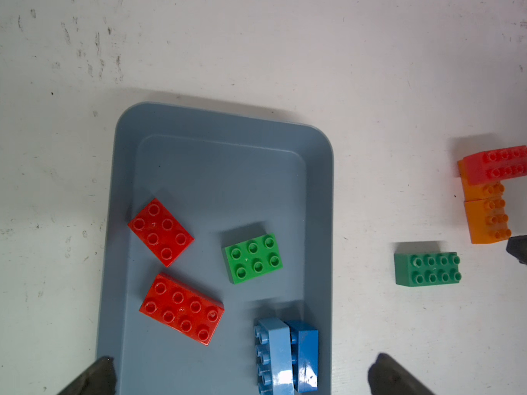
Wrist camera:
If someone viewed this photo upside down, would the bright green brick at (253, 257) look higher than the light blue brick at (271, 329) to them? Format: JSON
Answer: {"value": "no"}
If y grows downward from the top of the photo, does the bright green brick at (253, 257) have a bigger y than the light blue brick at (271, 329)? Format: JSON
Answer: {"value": "no"}
